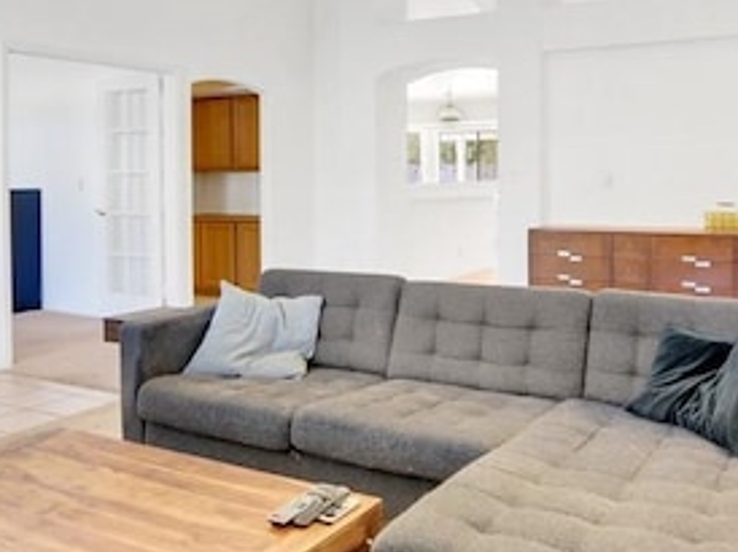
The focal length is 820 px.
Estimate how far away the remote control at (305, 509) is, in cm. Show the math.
Edges: (272, 513), (350, 500)
Actual size parallel to the image plane: about 19.2 cm
Apparent size = sqrt((350 - 272)^2 + (513 - 500)^2) = 79 px
Depth = focal length * actual size / apparent size = 820 * 19.2 / 79 = 199.3 cm
